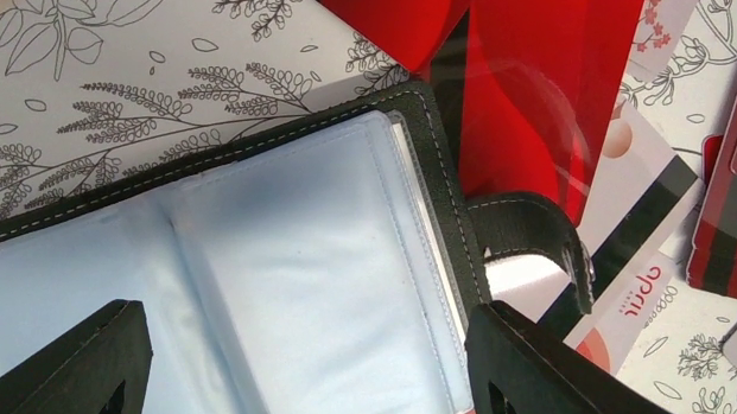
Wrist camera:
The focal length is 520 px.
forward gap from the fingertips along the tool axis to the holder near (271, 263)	1.6 in.
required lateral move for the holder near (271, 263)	Left.
